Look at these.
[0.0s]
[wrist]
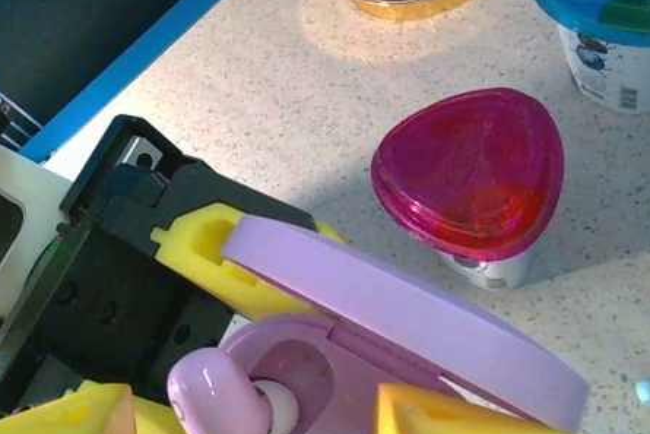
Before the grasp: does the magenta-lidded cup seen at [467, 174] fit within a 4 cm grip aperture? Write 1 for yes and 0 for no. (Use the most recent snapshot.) 0
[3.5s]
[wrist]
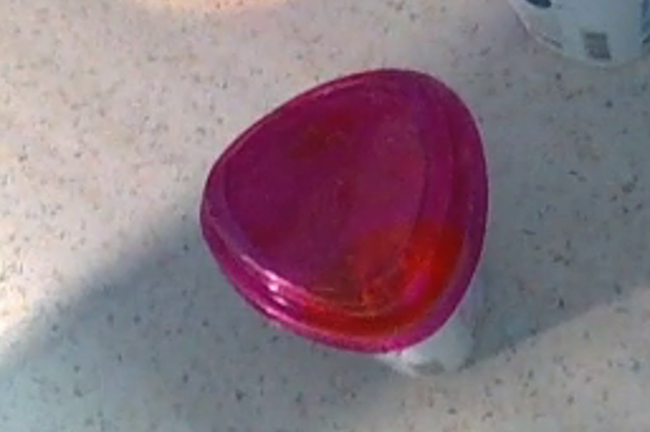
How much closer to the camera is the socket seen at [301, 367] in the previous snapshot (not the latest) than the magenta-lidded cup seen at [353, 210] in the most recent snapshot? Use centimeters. 21.5
